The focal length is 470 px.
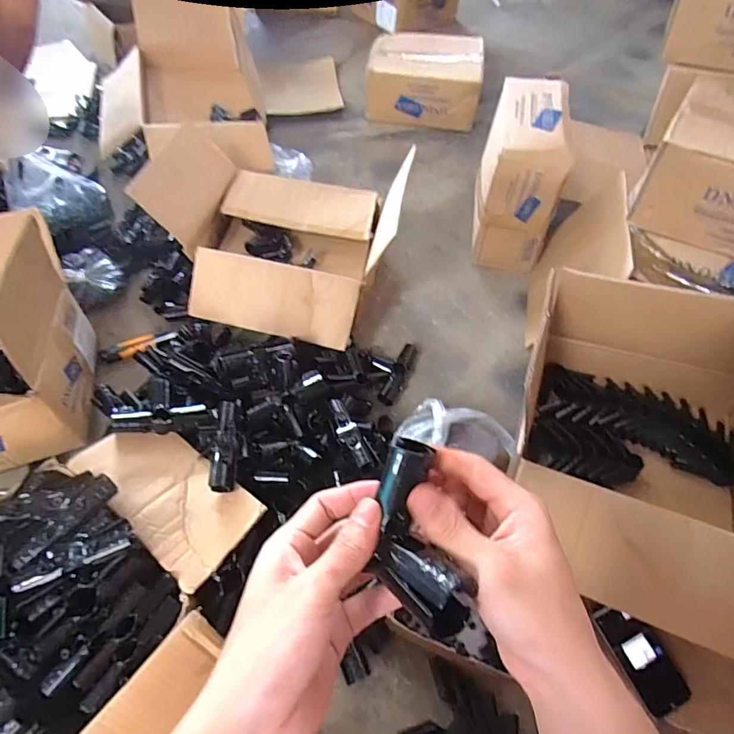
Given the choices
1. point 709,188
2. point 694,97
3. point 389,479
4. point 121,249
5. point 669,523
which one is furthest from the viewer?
point 121,249

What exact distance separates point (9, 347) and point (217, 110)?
0.830m

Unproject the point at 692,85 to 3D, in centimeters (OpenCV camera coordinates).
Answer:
(58.0, -50.3, 83.8)

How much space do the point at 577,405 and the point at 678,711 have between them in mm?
433

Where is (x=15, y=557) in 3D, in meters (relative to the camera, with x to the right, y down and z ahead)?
(-0.421, 0.228, 0.562)

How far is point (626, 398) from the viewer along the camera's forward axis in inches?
30.66

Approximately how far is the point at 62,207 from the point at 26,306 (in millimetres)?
488

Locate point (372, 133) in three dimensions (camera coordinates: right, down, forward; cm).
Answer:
(1.5, -70.8, 142.4)

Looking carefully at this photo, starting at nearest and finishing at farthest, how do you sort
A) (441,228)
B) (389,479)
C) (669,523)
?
1. (389,479)
2. (669,523)
3. (441,228)

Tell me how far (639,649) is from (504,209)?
793mm

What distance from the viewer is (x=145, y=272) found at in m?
1.002

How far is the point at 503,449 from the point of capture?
0.774 metres

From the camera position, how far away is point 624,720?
245 millimetres

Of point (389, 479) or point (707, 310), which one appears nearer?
point (389, 479)

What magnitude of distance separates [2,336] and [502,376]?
81.2 centimetres

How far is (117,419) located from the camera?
688 mm

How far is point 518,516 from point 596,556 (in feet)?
1.315

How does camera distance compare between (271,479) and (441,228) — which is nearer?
(271,479)

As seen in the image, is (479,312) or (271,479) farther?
(479,312)

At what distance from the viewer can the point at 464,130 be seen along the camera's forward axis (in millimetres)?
1422

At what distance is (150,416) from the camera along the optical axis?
70.8cm

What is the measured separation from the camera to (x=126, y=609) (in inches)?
21.48

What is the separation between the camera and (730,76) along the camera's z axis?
2.710ft
